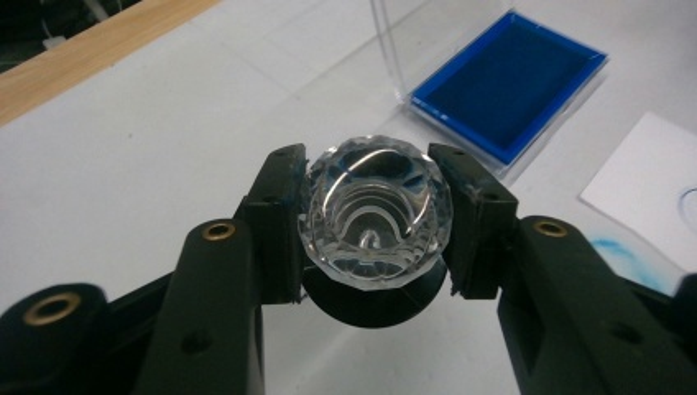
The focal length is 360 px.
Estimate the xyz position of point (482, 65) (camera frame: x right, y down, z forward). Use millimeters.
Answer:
(100, -100, 266)

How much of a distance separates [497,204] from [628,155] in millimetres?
226

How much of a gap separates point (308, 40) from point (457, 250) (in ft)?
0.902

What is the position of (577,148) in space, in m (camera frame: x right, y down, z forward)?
(0.157, -0.034, 0.244)

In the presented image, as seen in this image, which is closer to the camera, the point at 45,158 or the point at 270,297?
the point at 270,297

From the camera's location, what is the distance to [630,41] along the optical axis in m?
0.294

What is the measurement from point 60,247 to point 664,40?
47.7 cm

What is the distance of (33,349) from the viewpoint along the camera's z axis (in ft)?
0.166

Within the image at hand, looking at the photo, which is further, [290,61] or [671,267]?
[290,61]

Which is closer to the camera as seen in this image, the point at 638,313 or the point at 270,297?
the point at 638,313

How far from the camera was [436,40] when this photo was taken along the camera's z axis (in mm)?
305

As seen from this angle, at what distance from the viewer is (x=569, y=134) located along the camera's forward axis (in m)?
0.251

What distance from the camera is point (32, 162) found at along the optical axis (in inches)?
10.07

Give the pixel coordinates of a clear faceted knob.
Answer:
(373, 213)

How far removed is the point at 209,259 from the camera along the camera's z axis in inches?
2.73

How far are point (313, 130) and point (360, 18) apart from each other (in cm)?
13.5

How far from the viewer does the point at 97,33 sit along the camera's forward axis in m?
0.355

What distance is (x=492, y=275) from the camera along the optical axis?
0.286 feet
